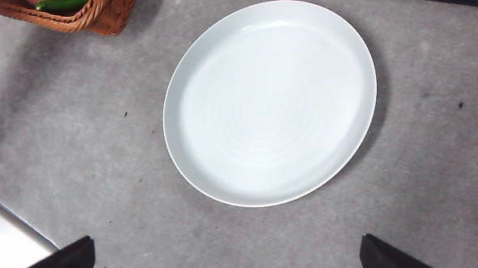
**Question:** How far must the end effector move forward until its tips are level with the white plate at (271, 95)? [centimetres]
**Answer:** That'd be 21.5cm.

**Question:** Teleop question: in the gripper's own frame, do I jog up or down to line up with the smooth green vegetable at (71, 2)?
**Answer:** In the tool frame, pointing straight at the smooth green vegetable at (71, 2) requires the gripper to move up.

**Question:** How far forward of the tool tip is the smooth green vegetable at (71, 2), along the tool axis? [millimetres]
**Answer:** It's 324mm.

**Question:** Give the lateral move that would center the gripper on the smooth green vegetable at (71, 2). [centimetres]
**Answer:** 16.8cm to the left to line up with the smooth green vegetable at (71, 2).

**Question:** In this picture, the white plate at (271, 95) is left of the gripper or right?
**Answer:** For the white plate at (271, 95), it's right.

